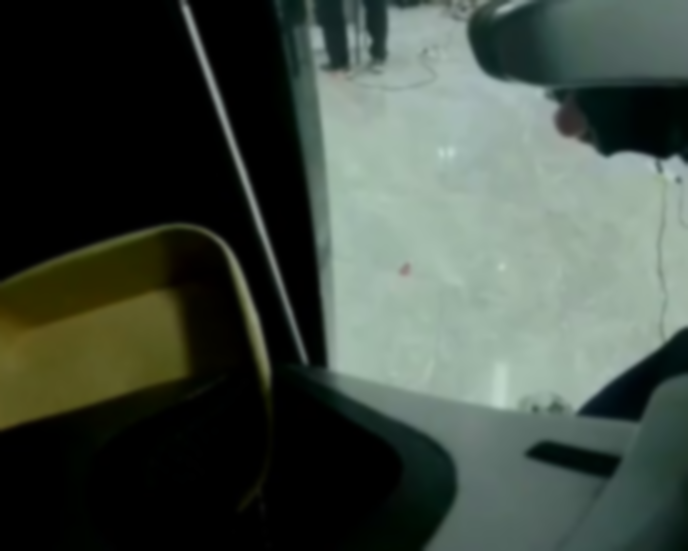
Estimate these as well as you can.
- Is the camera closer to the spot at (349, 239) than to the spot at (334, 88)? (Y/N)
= Y
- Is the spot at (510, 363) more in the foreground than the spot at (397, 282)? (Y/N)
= Y
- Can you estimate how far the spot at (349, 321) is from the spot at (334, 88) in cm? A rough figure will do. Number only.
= 142
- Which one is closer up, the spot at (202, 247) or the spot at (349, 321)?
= spot at (202, 247)
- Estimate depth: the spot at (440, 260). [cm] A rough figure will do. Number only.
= 88
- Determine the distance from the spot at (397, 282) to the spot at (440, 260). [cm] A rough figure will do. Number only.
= 15
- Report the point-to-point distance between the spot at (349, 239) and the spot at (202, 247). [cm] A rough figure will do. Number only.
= 82
